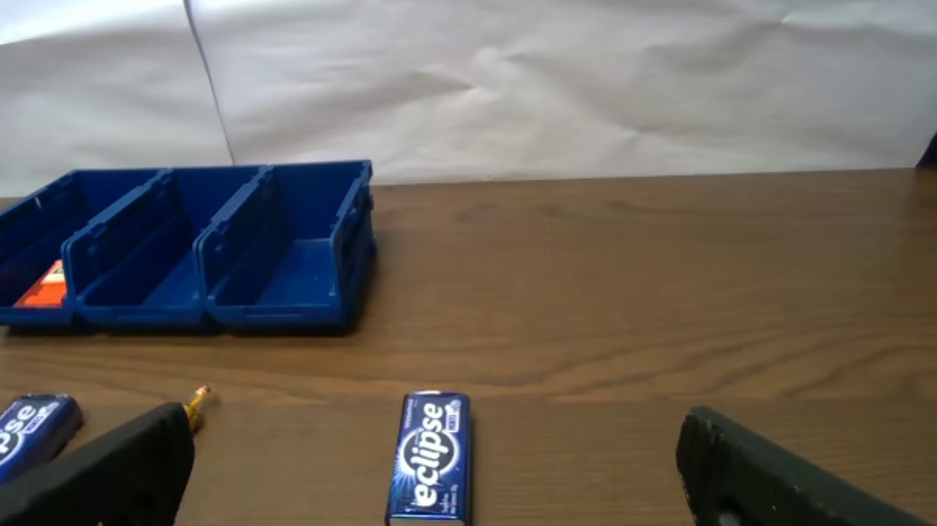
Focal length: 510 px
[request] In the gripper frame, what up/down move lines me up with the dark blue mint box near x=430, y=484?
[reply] It's 14.3 cm down in the gripper's frame.
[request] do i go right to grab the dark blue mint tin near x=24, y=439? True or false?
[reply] false
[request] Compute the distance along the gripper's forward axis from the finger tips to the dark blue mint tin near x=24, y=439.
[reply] Roughly 12.2 cm.
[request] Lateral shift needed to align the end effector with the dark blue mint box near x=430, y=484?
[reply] It's 0.6 cm to the left.
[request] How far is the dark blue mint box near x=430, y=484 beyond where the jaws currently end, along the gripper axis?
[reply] Around 9.0 cm to go.
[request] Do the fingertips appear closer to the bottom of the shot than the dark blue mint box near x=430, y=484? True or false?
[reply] False.
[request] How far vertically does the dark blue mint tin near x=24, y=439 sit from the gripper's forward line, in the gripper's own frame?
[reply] Roughly 15.4 cm down.
